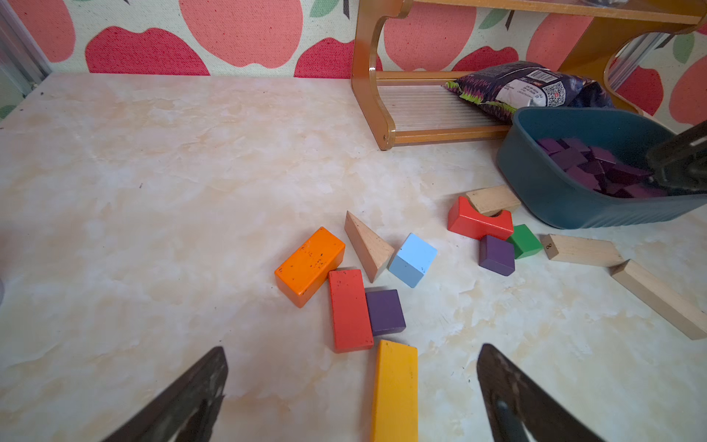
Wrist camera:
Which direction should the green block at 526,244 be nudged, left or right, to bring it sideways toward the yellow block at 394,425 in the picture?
Left.
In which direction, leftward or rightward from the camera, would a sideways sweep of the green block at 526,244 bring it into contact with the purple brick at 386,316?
Leftward.
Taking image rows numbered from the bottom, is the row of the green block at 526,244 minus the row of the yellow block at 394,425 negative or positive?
Positive.
